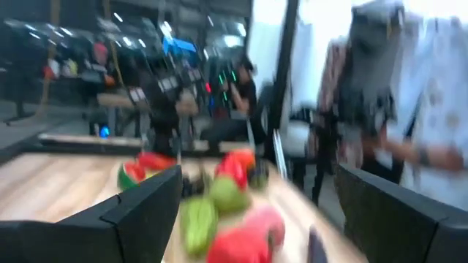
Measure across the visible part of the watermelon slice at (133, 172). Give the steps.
True size ≈ 6.5 cm
Endpoints: (117, 179), (143, 169)
Size in pixels = √((143 − 117)² + (179 − 169)²) = 28 px
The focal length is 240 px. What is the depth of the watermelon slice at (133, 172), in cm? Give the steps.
Distance = focal length × true size / size in pixels = 240 × 6.5 / 28 = 55.7 cm
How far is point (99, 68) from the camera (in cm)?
418.6
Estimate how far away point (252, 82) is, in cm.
261.8
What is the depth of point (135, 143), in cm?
80.7
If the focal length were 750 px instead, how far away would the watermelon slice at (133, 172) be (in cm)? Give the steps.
Distance = focal length × true size / size in pixels = 750 × 6.5 / 28 = 174.1 cm
